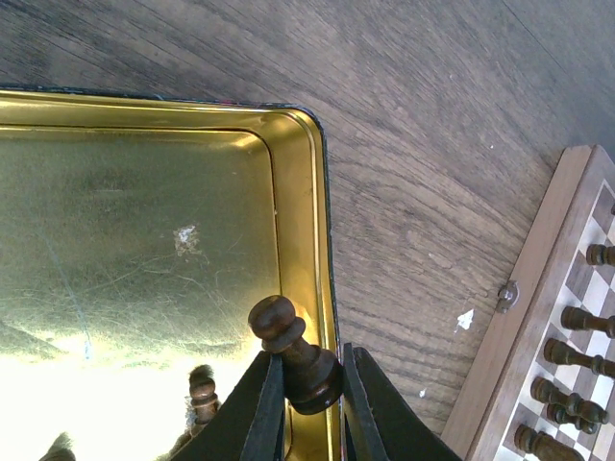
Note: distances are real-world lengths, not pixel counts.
Distance of pixel [557, 252] relative to pixel [578, 62]? 17.2 cm or so.
Distance of pixel [598, 147] relative to pixel [405, 157]? 17.9 cm or so.
Distance of pixel [175, 402] relative to pixel [102, 127]? 12.1 cm or so.
quick check: pixel [405, 157] or pixel [598, 147] closer to cam? It's pixel [405, 157].
